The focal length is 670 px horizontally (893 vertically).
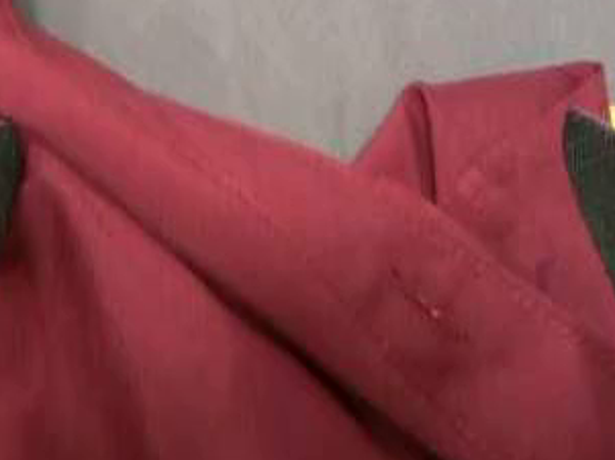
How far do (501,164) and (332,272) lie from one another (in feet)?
0.22

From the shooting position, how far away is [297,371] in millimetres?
159

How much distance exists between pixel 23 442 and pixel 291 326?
6.1 centimetres

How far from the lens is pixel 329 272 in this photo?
16.2cm

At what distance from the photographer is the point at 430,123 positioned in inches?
7.92

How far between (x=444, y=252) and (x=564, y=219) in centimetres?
4.5

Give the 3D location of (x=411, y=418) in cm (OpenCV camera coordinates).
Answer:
(2.4, 3.3, 16.3)

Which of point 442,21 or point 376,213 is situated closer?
point 376,213

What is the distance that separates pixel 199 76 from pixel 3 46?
6.8 centimetres

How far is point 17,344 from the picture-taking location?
141mm

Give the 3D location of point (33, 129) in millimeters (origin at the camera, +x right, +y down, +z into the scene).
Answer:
(-64, -18, 149)

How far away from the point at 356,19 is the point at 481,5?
0.189 ft

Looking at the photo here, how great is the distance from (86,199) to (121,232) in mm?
10

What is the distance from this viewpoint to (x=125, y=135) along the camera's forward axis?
0.496 ft

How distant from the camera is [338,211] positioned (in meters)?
0.17

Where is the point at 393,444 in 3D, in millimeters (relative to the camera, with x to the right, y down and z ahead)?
(20, 38, 165)

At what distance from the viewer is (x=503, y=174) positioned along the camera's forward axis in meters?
0.20

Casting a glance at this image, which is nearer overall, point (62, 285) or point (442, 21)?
point (62, 285)

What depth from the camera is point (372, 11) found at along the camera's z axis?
0.24 m

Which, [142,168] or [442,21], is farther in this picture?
[442,21]

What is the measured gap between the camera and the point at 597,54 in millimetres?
276
